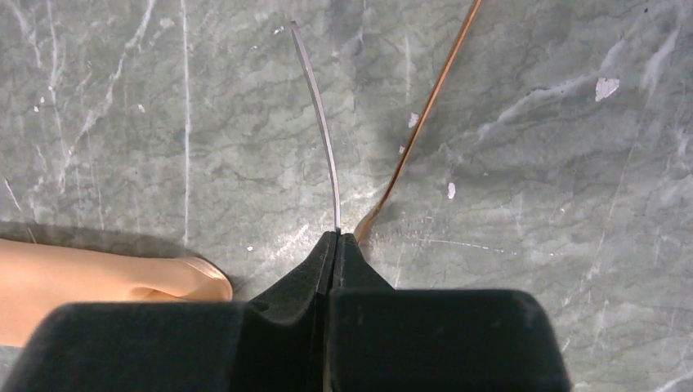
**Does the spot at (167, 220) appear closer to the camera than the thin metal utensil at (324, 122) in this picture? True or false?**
false

